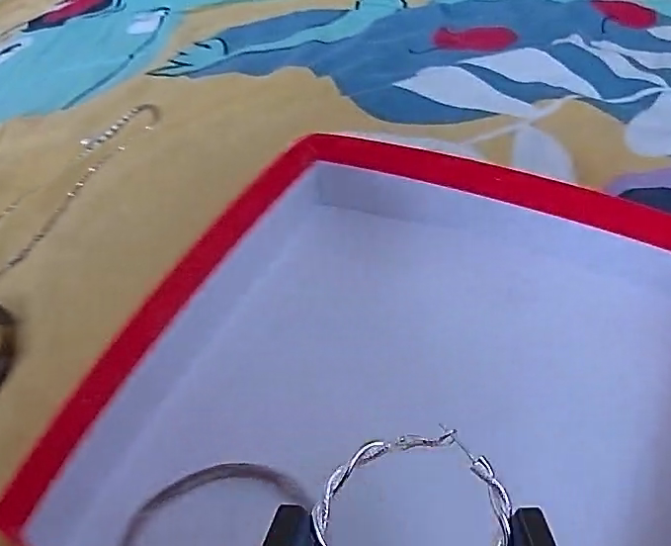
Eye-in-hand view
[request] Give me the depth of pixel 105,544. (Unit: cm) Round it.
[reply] 19
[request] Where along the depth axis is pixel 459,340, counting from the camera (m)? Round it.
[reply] 0.22
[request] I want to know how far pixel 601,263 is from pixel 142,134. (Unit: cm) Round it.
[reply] 30
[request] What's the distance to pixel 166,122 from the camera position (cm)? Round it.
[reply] 39
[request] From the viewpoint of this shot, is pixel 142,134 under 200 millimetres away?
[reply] No.
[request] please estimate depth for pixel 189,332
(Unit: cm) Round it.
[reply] 23
